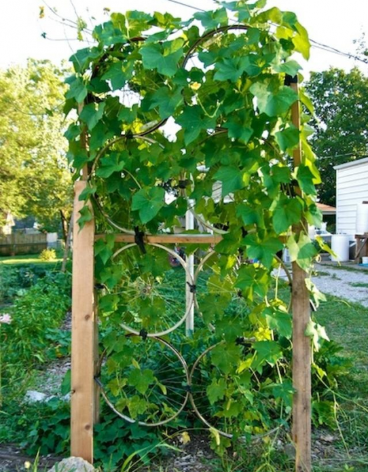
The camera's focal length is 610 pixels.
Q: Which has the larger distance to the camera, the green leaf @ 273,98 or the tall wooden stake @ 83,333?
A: tall wooden stake
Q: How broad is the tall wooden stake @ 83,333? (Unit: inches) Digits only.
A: 4.6
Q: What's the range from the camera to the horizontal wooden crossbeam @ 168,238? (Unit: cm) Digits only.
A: 349.4
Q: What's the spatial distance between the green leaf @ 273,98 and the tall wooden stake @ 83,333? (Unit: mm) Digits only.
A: 1663
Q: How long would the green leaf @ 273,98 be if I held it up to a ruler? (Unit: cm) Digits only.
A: 22.1
